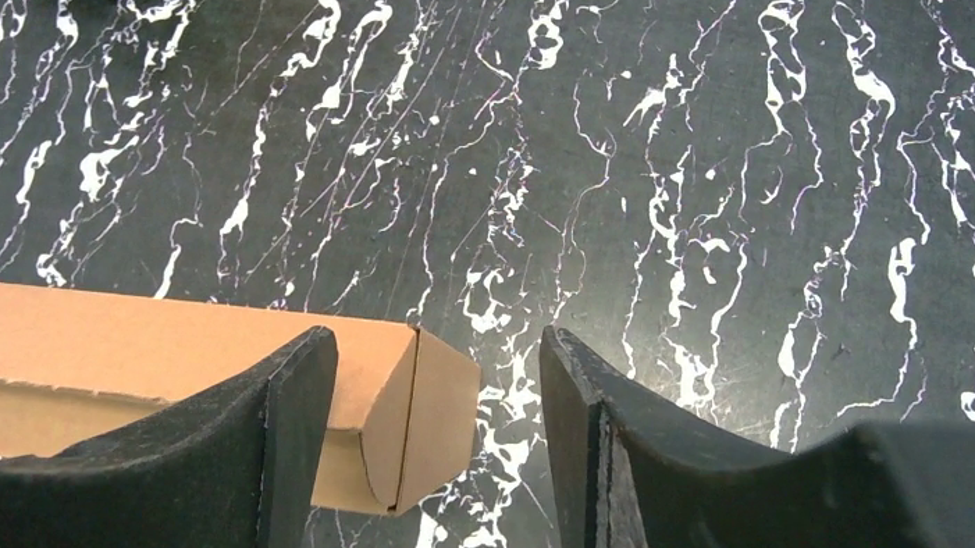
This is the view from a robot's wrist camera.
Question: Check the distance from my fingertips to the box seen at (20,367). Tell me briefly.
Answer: 144 millimeters from the fingertips.

